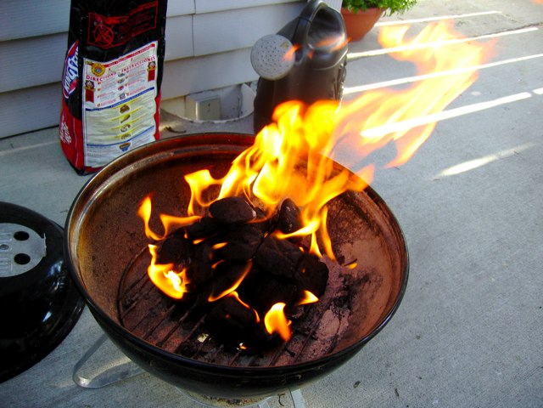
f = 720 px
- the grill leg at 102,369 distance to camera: 35.9 inches.
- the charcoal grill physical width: 15.1 inches.
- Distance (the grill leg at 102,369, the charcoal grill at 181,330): 6.0 inches.
